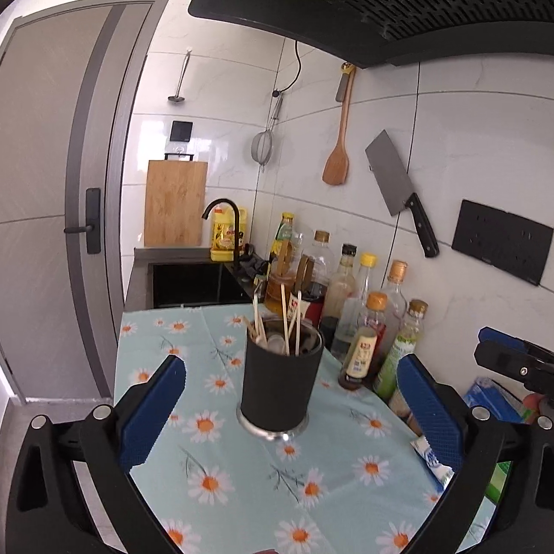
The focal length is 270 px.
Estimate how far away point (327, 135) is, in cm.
67.7
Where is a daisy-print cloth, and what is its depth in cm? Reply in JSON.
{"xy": [349, 485], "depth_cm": 28.8}
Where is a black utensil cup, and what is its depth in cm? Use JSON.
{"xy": [278, 383], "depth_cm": 32.2}
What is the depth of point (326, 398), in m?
0.461
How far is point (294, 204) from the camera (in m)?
0.858
